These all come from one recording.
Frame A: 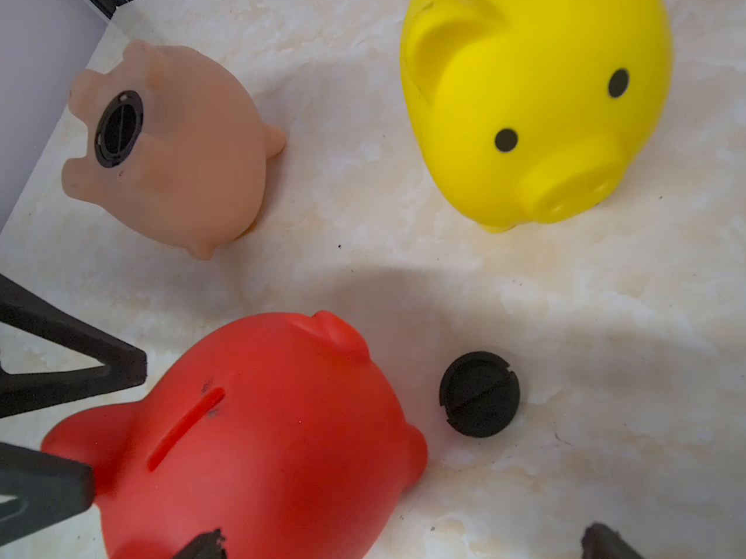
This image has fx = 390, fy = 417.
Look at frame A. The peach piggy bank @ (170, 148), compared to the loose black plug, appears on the left side in the image.
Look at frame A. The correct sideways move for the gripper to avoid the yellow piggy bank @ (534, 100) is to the left.
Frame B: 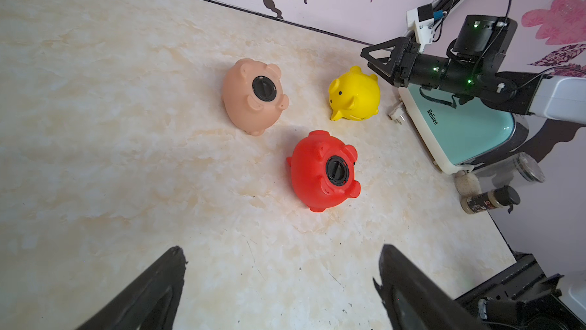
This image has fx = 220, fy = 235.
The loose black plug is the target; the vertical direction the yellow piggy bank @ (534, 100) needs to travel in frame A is down.
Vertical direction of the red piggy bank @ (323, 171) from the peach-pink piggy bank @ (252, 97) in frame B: down
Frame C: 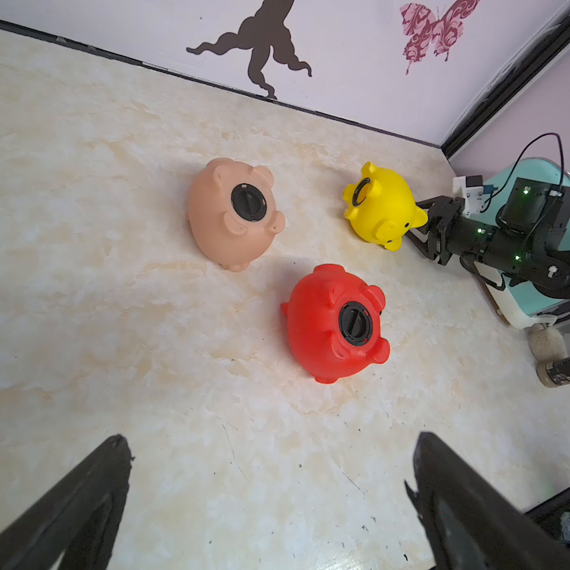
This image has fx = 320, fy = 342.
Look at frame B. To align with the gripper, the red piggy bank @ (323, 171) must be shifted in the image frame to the left.
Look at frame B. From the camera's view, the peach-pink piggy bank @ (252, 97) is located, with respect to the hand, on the left.
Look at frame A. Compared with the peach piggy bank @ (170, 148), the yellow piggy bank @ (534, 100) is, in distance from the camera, closer.
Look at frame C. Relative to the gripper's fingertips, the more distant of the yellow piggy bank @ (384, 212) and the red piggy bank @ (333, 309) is the yellow piggy bank.
